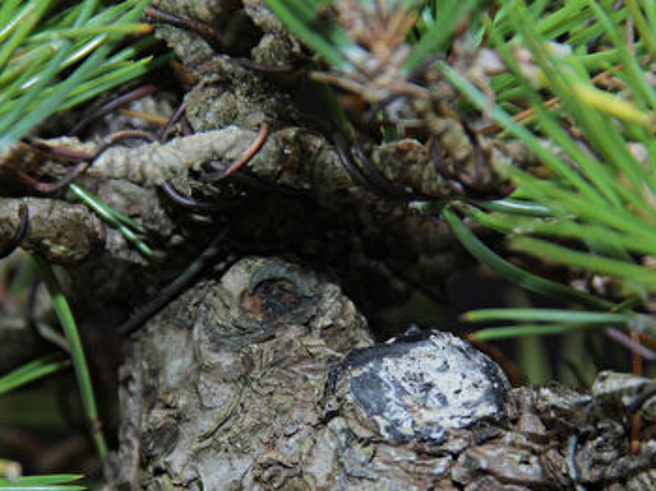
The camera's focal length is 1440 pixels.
### What's the range from the camera to the light gray bark patch?
A) 18.7 inches B) 9.5 inches C) 13.3 inches
B) 9.5 inches

### Next: overall length of the light gray bark patch.
A) 1.1 inches B) 1.8 inches
A) 1.1 inches

